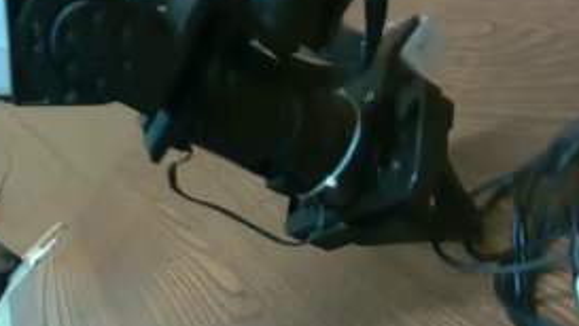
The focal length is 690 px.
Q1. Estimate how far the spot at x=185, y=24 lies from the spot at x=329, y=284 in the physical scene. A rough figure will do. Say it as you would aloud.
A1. twenty-five centimetres

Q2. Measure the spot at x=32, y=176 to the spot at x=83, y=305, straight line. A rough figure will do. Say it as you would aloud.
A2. twenty-seven centimetres

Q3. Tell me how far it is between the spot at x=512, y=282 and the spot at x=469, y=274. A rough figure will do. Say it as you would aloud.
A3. three centimetres

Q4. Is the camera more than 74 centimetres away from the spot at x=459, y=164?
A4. no

